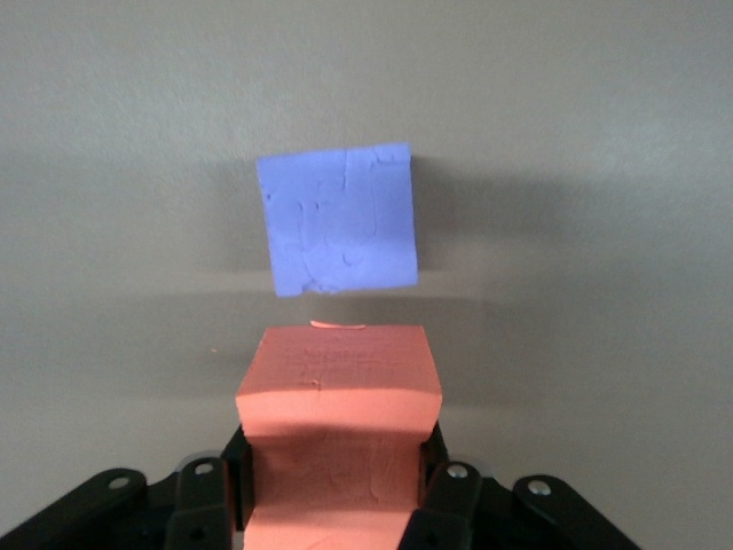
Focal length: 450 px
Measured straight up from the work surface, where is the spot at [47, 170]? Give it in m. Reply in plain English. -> Its height is 0.000 m.
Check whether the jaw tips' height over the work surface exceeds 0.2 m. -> No
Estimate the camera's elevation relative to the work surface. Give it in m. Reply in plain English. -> It's 0.243 m up.
